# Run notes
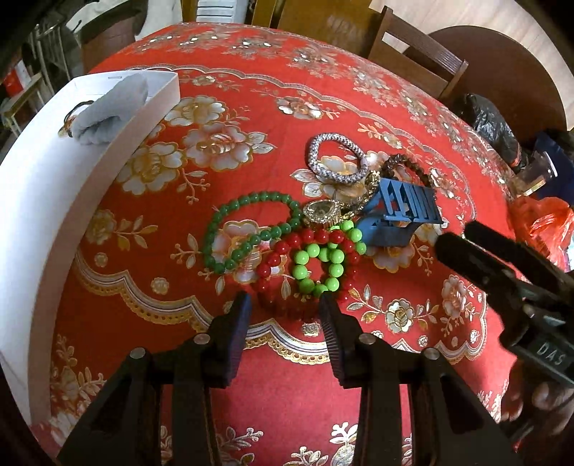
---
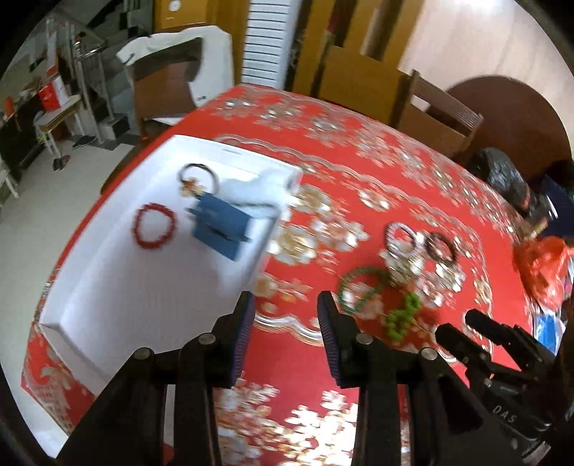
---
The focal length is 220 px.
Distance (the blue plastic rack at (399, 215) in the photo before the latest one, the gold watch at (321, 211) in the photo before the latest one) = 0.051 meters
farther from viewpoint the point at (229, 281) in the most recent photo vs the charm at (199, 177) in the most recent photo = the charm at (199, 177) in the most recent photo
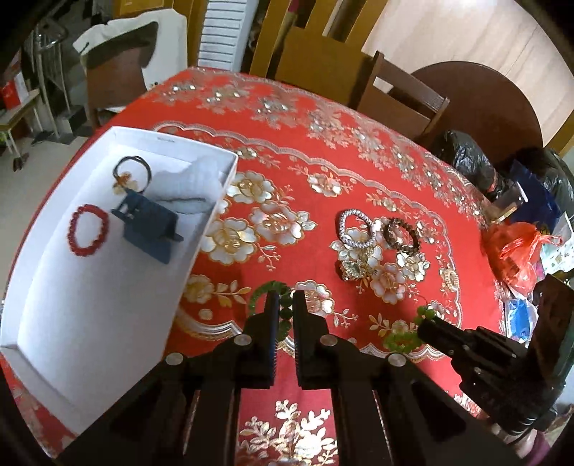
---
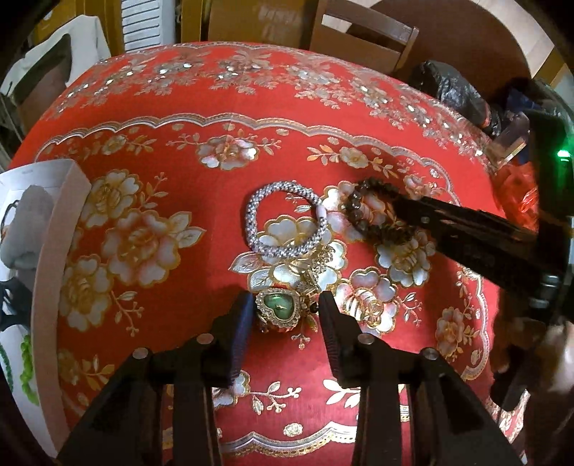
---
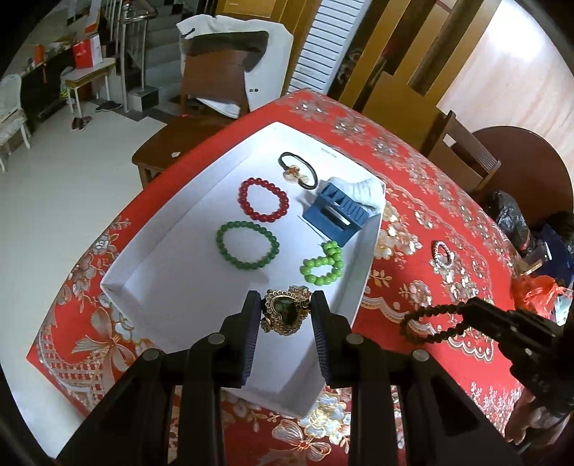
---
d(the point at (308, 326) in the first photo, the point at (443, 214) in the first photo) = 0.200 meters
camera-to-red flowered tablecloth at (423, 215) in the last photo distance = 0.380 meters
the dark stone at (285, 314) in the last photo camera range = 0.122 meters
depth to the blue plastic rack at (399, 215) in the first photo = 0.120 meters
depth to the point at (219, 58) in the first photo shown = 0.223 meters
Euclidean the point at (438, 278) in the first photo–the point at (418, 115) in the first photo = 0.295 meters
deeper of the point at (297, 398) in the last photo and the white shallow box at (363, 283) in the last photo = the white shallow box at (363, 283) in the last photo
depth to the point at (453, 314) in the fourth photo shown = 0.157 meters
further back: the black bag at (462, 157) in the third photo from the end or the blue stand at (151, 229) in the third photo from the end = the black bag
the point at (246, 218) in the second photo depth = 0.206 meters
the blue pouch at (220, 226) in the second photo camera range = 0.196 meters
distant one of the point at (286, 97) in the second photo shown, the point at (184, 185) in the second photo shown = the point at (286, 97) in the second photo shown
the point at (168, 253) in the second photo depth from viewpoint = 0.219 meters
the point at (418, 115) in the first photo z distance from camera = 0.291 meters
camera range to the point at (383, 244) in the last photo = 0.300 meters
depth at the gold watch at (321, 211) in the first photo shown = 0.147 meters
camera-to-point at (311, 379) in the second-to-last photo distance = 0.117 meters
